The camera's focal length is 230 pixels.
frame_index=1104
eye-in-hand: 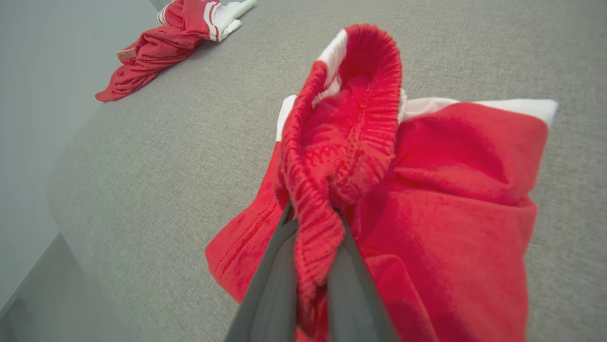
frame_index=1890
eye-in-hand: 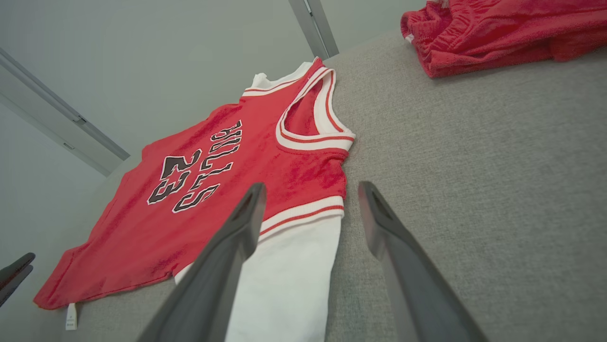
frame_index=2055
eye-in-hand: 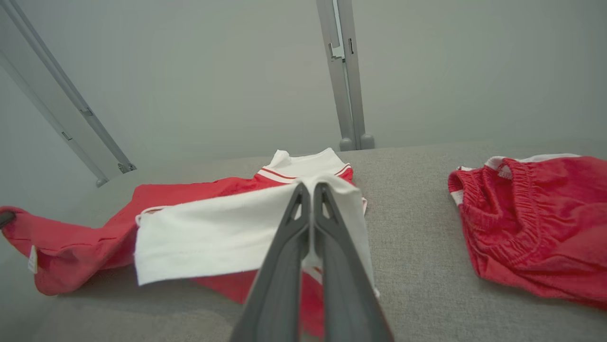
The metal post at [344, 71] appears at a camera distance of 58.7 cm.
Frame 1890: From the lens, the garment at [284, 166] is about 21.6 cm away.
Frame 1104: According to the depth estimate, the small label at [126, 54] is 39.2 cm from the camera.
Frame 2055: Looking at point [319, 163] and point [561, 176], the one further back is point [319, 163].
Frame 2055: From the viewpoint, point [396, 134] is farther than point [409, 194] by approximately 37.4 cm.
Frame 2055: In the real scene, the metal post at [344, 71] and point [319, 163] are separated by 32.3 cm, point to point.
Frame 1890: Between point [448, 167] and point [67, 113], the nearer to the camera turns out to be point [448, 167].
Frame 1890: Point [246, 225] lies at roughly 8.2 cm from the camera.
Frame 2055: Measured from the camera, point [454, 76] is 53.0 cm away.
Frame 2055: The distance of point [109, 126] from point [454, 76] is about 116.5 cm.
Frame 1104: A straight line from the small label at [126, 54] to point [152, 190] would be 30.7 cm long.
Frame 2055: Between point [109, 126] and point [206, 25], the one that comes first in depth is point [206, 25].
